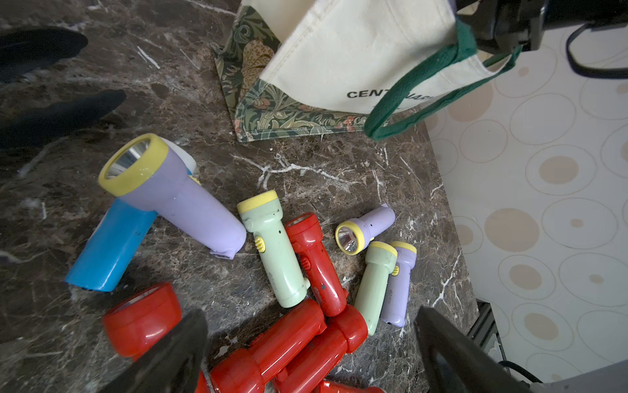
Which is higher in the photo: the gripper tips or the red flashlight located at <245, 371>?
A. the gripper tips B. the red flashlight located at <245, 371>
A. the gripper tips
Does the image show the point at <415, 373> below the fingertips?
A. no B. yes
B. yes
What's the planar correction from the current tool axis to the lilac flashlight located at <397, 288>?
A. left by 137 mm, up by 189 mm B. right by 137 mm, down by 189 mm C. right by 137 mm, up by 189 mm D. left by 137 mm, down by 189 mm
B. right by 137 mm, down by 189 mm
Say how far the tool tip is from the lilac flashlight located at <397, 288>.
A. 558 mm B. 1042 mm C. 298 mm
C. 298 mm
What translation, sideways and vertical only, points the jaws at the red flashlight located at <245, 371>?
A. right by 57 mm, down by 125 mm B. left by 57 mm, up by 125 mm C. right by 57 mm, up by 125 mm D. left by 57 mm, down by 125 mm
D. left by 57 mm, down by 125 mm
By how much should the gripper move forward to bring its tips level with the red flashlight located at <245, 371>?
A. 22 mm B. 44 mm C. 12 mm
B. 44 mm
